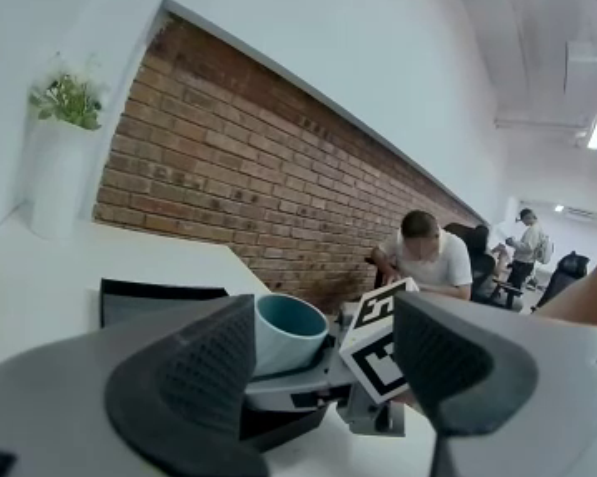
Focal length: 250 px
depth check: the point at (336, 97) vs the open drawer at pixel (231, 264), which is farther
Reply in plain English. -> I can't tell, because I don't see any open drawer.
Judging by depth only, is the point at (335, 88) nearer to the viewer than the point at (384, 138)? -> yes
Find a person and give the pixel. -> (424, 253)
